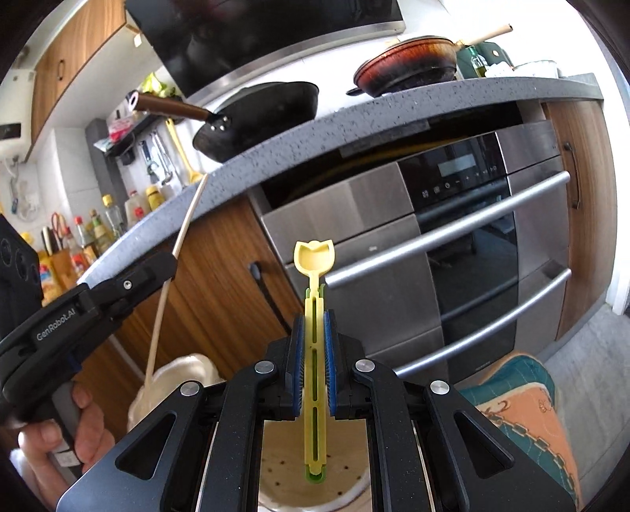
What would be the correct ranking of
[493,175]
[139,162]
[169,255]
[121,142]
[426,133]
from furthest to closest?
[139,162] → [121,142] → [426,133] → [493,175] → [169,255]

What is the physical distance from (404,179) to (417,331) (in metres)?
0.254

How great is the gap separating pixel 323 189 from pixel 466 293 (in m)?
0.298

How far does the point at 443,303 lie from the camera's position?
36.5 cm

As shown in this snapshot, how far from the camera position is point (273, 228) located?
323 mm

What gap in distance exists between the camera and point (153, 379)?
0.140 metres

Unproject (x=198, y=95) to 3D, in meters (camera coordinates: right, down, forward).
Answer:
(-0.429, -0.604, 0.664)

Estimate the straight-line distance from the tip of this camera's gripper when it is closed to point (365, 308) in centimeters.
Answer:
24.9

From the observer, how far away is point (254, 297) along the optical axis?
358 millimetres

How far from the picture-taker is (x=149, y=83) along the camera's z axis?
57.8 centimetres

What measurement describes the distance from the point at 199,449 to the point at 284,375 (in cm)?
4.1

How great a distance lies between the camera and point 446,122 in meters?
0.347

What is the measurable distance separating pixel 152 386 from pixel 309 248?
0.159m

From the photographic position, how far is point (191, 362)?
142 mm

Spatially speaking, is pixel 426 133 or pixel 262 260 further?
pixel 426 133

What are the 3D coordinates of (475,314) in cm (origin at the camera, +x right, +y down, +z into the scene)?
(30.1, 10.1, 37.6)

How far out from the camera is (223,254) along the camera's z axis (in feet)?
1.101

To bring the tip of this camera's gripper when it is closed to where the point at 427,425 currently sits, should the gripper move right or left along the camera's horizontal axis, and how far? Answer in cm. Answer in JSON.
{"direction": "right", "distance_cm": 3.5}

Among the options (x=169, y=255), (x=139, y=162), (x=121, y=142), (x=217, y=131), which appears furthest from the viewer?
(x=139, y=162)

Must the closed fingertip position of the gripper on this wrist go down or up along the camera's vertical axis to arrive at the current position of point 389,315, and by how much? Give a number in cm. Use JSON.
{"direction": "down", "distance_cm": 5.2}

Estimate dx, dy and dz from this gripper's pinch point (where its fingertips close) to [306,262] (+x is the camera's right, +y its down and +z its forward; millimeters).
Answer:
(-6, -35, 18)

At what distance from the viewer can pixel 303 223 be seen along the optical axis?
12.65 inches

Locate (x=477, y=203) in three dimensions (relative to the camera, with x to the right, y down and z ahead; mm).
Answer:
(249, -88, 305)

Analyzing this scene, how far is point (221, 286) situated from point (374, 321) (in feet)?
0.810

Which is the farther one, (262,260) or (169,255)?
(262,260)

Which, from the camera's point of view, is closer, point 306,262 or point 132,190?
point 306,262

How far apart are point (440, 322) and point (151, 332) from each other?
553 millimetres
